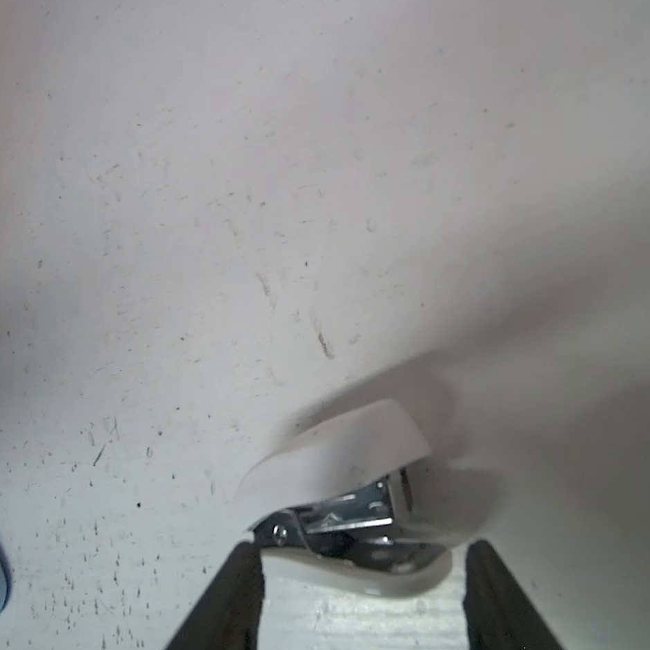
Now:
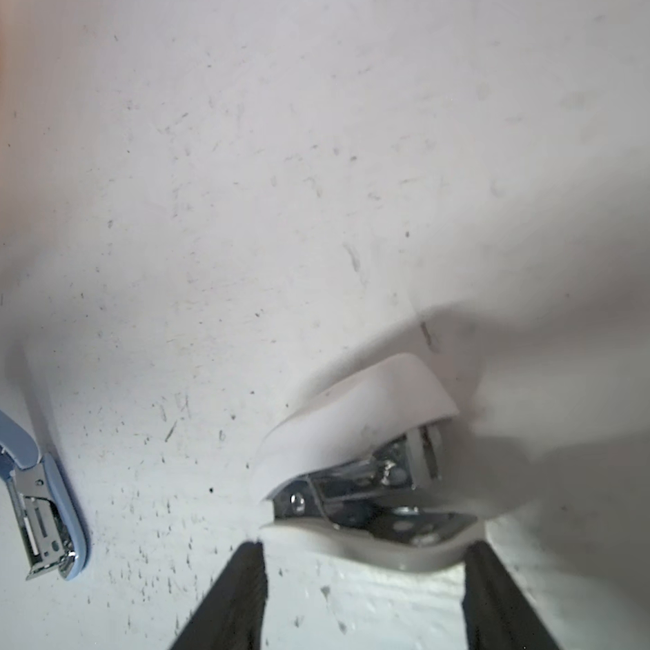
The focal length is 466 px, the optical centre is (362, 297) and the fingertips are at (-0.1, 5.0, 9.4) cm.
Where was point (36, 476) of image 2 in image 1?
out of view
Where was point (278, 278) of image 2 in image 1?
[201, 305]
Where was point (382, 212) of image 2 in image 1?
[286, 247]
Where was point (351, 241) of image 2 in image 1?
[262, 271]
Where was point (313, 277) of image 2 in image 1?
[230, 303]
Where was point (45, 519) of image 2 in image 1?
out of view
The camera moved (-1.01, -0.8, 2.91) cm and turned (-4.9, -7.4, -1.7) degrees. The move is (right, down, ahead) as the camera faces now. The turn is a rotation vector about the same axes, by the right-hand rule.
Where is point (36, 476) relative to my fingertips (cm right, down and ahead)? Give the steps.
Match in image 1: out of view, so can't triangulate
Estimated depth: about 23.4 cm
Right of the camera: about -16.4 cm
Down from the camera: about 8.4 cm
From the fingertips = (right, down, depth) - fingertips = (-16.4, 8.4, 23.4) - (-0.1, 5.0, 9.4) = (-16.3, 3.4, 14.0) cm
Would closing now pinch that exact spot? no
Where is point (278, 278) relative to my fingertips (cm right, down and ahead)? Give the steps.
Match in image 1: (201, 305)
Lens distortion: small, but non-square pixels can throw off triangulation
Estimated depth: about 15.0 cm
Right of the camera = (x - centre x) * depth / focal length = (278 - 362) * 15.0 / 466 = -2.7 cm
Down from the camera = (y - centre y) * depth / focal length = (278 - 297) * 15.0 / 466 = -0.6 cm
From the fingertips = (right, down, depth) - fingertips = (-2.7, -0.6, 15.0) - (-0.1, 5.0, 9.4) = (-2.6, -5.6, 5.6) cm
Would closing now pinch that exact spot? no
